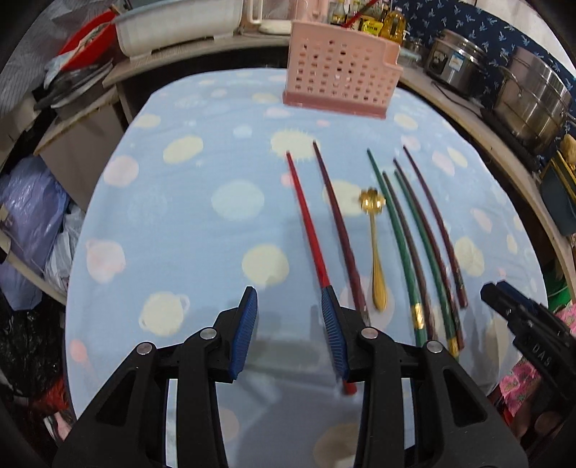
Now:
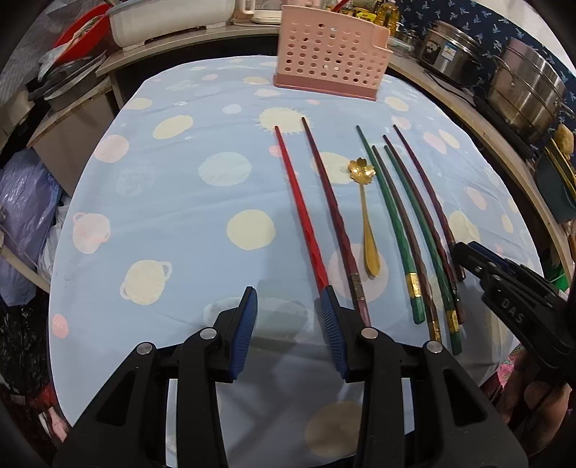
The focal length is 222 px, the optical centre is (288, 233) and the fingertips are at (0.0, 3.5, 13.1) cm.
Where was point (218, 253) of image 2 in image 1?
[234, 288]
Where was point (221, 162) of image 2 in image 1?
[233, 192]
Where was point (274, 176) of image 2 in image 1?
[287, 209]
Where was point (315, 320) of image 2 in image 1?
[325, 353]
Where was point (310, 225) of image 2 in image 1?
[322, 259]
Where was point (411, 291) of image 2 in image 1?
[415, 323]
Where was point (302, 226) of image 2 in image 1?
[314, 261]
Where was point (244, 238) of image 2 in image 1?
[259, 275]
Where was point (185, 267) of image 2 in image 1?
[202, 299]
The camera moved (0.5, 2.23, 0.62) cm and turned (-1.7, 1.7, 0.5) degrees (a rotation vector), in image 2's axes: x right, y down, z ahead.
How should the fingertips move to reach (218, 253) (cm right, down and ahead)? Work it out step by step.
Match in image 1: (234, 288)
Lens distortion: small
Corrected for the turn = (234, 288) rotated by (1.7, -1.7, -0.5) degrees = (228, 282)
Parallax in y = 282 - 253 = 29 px
Pixels from centre = 282 - 233 = 49 px
Depth = (focal length * move down - pixels from centre * move ahead) / parallax = (222 * 2.23 - 49 * 0.62) / 29 = (495.06 - 30.38) / 29 = 464.68 / 29 = 16.0 cm
Right of the camera: about -5.3 cm
Down from the camera: about 1.5 cm
Offset = (right, down, depth) - fingertips = (-5.3, 1.5, 16.0) - (0.0, 3.5, 13.1) = (-5.3, -2.0, 2.9) cm
Between the fingers? no
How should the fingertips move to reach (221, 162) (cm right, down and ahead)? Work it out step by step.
Match in image 1: (233, 192)
Lens distortion: too large to triangulate
Depth: about 19.6 cm
Right of the camera: about -6.4 cm
Down from the camera: about -6.7 cm
Offset = (right, down, depth) - fingertips = (-6.4, -6.7, 19.6) - (0.0, 3.5, 13.1) = (-6.4, -10.2, 6.5) cm
Between the fingers? no
